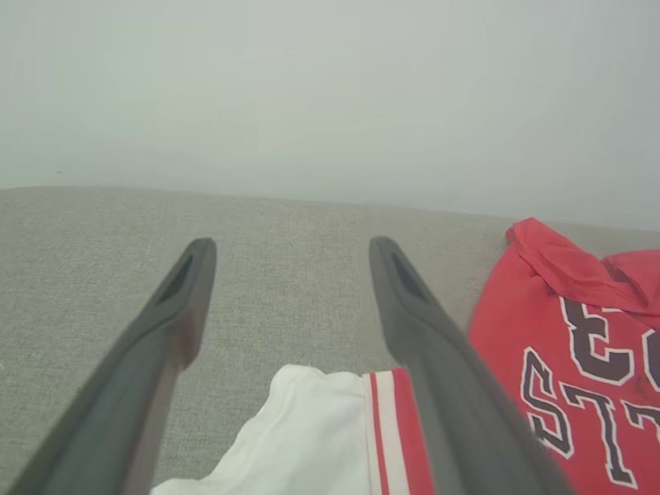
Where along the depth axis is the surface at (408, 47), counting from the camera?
51 centimeters.
